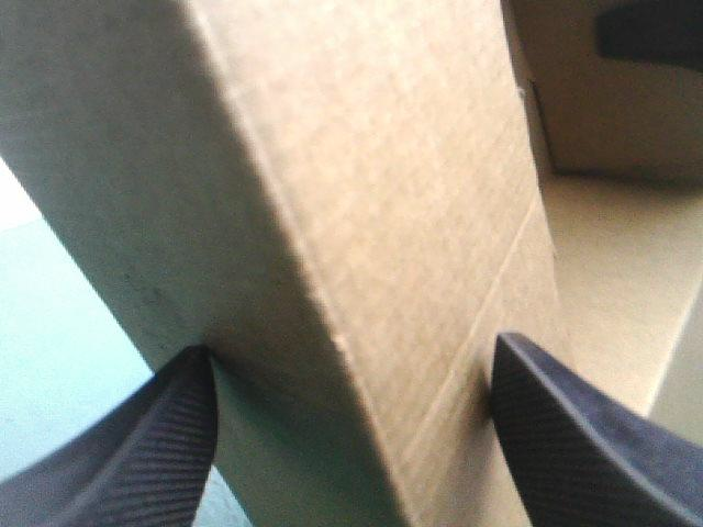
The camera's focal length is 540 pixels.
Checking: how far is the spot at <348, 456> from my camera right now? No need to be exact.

roughly 10 centimetres

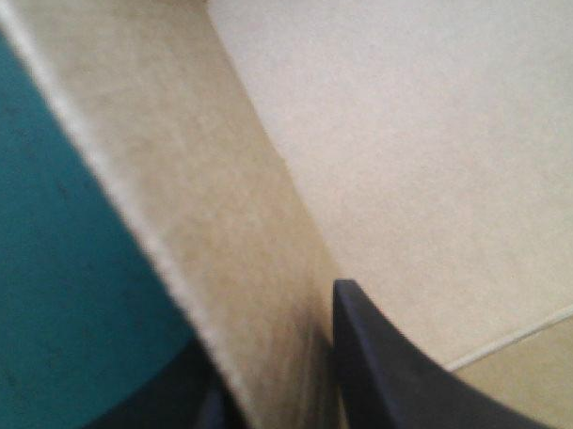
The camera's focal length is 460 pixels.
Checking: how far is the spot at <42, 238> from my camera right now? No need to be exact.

roughly 20 centimetres

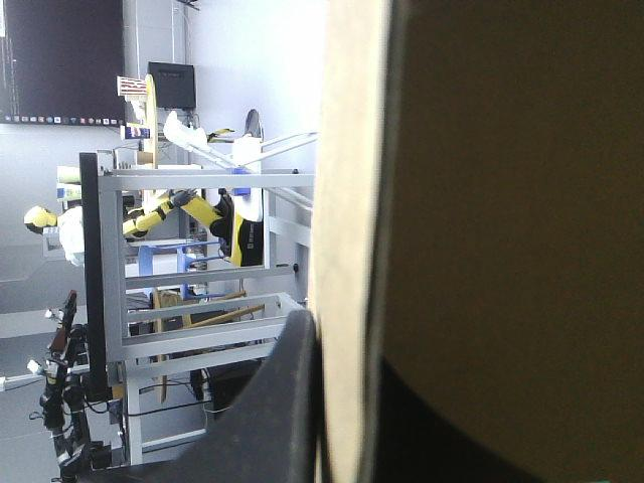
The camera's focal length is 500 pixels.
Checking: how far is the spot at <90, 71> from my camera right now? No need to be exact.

roughly 557 centimetres

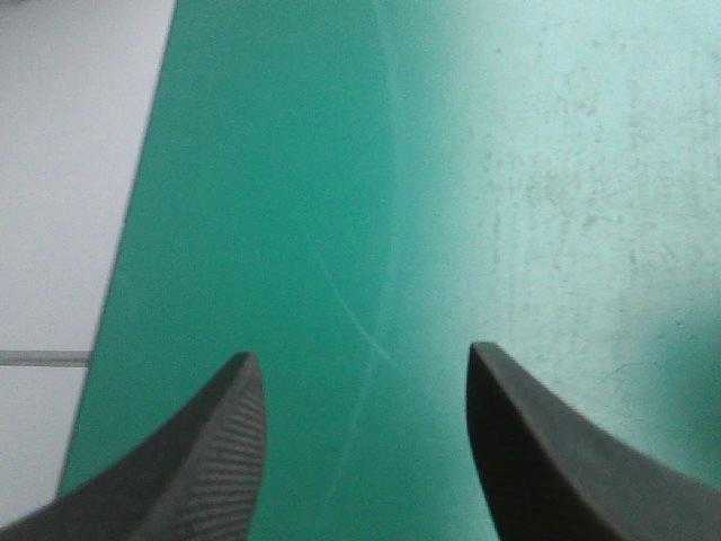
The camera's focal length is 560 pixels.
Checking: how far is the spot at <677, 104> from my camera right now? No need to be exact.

roughly 37 centimetres

